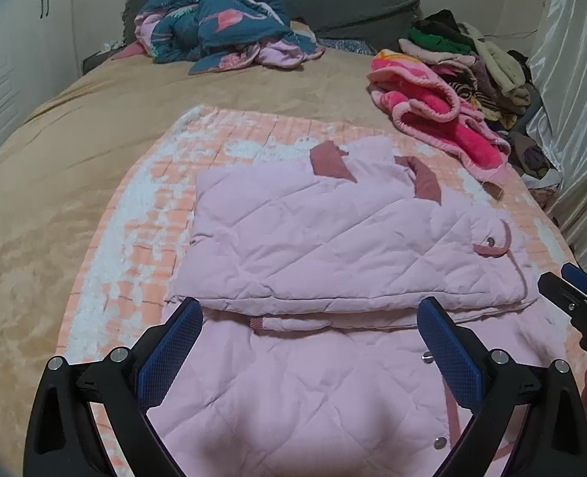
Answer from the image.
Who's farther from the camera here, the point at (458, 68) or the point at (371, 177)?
the point at (458, 68)
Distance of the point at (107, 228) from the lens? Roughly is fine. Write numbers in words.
three hundred sixteen millimetres
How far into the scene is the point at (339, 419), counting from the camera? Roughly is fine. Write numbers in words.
one hundred eighty-four millimetres
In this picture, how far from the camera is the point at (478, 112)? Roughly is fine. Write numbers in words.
six hundred three millimetres
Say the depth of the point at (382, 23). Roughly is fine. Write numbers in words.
one thousand two hundred eighty-seven millimetres
